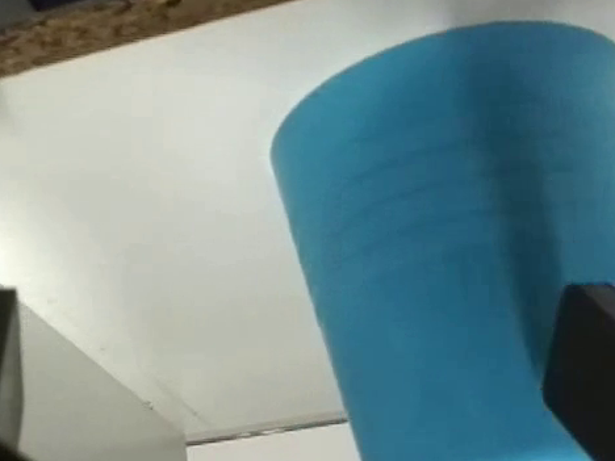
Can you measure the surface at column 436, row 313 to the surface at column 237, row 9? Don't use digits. three inches
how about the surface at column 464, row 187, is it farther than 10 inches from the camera no
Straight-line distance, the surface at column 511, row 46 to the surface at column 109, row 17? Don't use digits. three inches
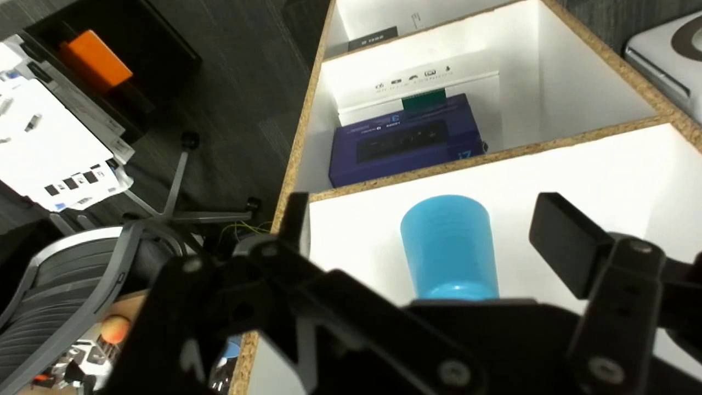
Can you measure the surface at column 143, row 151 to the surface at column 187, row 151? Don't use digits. seven inches
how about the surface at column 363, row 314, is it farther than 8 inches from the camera no
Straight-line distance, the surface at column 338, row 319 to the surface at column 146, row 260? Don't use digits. forty-seven inches
